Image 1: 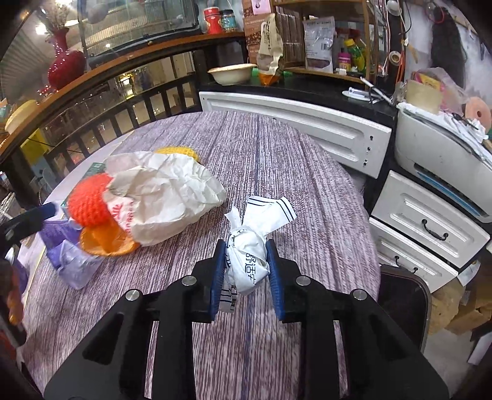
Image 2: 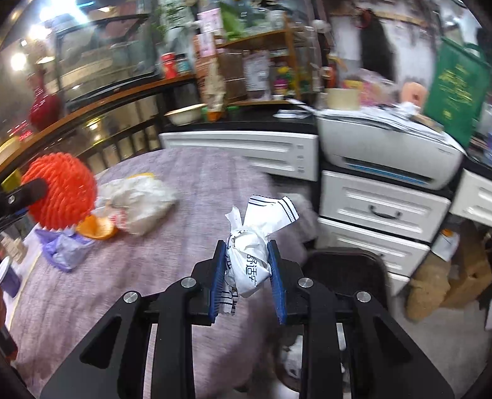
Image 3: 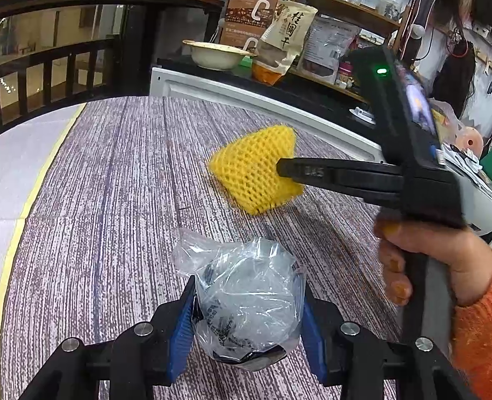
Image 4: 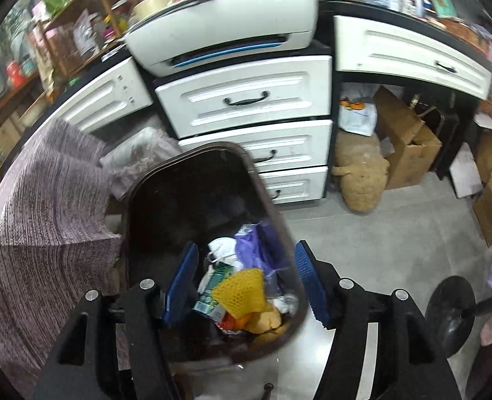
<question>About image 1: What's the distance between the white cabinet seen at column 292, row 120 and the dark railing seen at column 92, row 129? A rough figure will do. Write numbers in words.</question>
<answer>Fifty inches.</answer>
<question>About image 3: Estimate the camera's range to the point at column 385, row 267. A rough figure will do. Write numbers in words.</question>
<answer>Six inches.</answer>
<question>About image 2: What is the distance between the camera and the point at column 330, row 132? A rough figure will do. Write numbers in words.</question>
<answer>Eighteen inches.</answer>
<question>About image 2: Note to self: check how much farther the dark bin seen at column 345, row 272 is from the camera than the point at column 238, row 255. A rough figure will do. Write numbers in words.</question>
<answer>Twelve inches.</answer>
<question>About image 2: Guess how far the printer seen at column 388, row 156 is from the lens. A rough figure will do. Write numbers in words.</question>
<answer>Fifteen inches.</answer>
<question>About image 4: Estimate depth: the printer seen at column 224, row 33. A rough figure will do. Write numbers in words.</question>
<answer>Twelve inches.</answer>
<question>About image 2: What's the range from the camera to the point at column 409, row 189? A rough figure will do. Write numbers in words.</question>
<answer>Sixteen inches.</answer>
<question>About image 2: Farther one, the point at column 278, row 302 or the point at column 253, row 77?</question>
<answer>The point at column 253, row 77.</answer>
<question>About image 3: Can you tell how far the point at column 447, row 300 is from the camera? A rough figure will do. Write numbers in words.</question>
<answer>Five inches.</answer>
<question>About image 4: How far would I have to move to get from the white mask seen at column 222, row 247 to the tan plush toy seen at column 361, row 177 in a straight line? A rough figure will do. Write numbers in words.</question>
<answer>Twenty-one inches.</answer>
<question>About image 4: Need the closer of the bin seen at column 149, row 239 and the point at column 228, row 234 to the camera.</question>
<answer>The bin seen at column 149, row 239.</answer>
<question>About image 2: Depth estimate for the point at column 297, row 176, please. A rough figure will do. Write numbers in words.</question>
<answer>Twenty-four inches.</answer>
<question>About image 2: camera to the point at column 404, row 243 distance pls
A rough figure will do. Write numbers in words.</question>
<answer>Nineteen inches.</answer>
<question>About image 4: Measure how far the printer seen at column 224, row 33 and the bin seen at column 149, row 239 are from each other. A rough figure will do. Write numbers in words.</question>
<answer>Sixteen inches.</answer>
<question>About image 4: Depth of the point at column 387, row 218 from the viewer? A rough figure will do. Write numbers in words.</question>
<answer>Twenty-eight inches.</answer>
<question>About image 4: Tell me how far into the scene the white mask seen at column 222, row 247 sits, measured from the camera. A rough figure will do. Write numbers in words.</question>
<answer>Eighteen inches.</answer>
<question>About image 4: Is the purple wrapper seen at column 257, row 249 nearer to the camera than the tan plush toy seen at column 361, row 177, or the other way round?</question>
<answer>The purple wrapper.</answer>
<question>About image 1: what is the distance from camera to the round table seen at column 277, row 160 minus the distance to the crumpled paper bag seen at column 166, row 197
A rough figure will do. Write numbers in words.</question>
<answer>Five inches.</answer>
